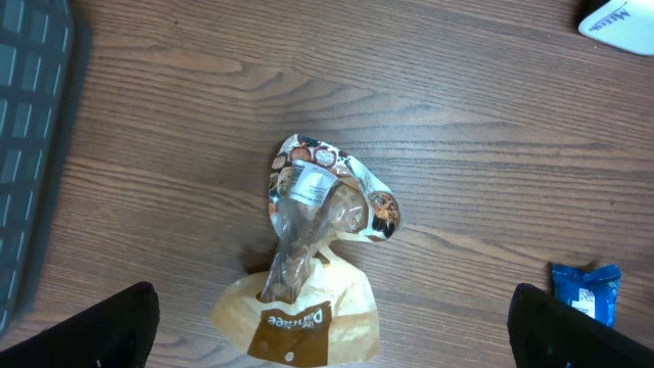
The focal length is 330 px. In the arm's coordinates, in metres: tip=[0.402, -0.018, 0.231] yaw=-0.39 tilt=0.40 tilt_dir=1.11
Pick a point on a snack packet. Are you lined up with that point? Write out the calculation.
Snack packet: pixel (293, 313)
Spot straight below the gripper: (320, 211)
Gap right in the image ≈ -0.022 m
Gap up in the image ≈ -0.089 m
Image right, in the arm's axes = (cos(yaw), sin(yaw)) = (cos(-0.39), sin(-0.39)) = (0.925, -0.380)
Image up, in the arm's axes = (-sin(yaw), cos(yaw)) = (0.380, 0.925)
Move = gap right * image right + gap up * image up = -0.022 * (0.925, -0.380) + (-0.089) * (0.380, 0.925) = (-0.054, -0.074) m
Target = tip + move = (0.402, -0.018) + (-0.054, -0.074) = (0.348, -0.092) m
Length of the move = sqrt((-0.054)^2 + (-0.074)^2) = 0.092 m
Lined up (within 0.02 m)? 0.092 >= 0.02, so no
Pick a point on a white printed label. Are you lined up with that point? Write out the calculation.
White printed label: pixel (312, 182)
Spot straight below the gripper: (320, 211)
Gap right in the image ≈ -0.007 m
Gap up in the image ≈ 0.025 m
Image right, in the arm's axes = (cos(yaw), sin(yaw)) = (cos(-0.39), sin(-0.39)) = (0.925, -0.380)
Image up, in the arm's axes = (-sin(yaw), cos(yaw)) = (0.380, 0.925)
Move = gap right * image right + gap up * image up = -0.007 * (0.925, -0.380) + 0.025 * (0.380, 0.925) = (0.003, 0.026) m
Target = tip + move = (0.402, -0.018) + (0.003, 0.026) = (0.405, 0.008) m
Length of the move = sqrt(0.003^2 + 0.026^2) = 0.026 m
Lined up (within 0.02 m)? 0.026 >= 0.02, so no
